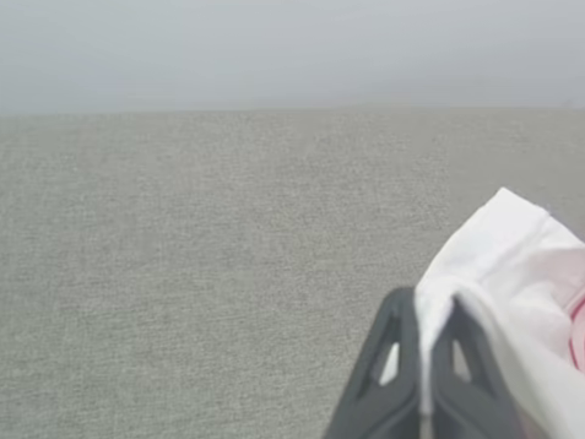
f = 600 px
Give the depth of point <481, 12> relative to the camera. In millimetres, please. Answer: 627 mm
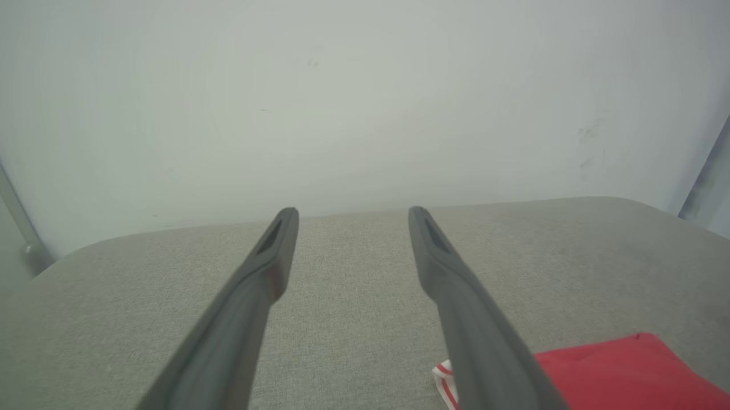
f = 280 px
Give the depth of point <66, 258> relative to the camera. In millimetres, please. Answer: 387 mm
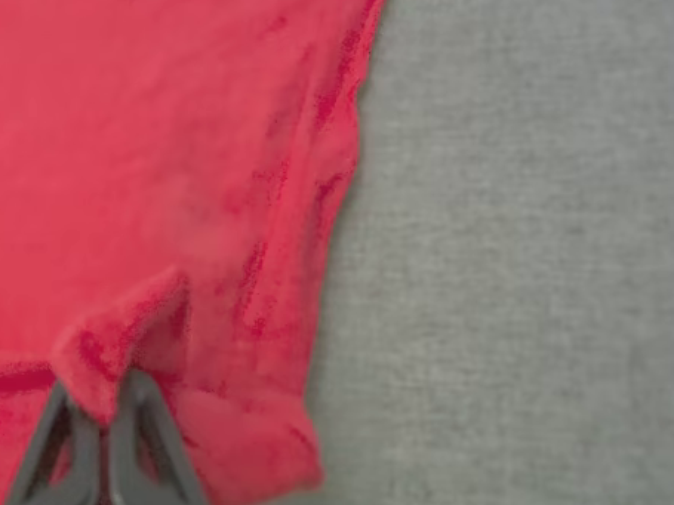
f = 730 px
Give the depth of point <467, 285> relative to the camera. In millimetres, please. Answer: 176 mm
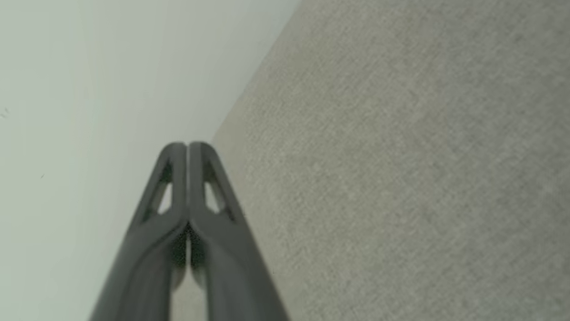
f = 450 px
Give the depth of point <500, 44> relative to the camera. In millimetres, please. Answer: 208 mm
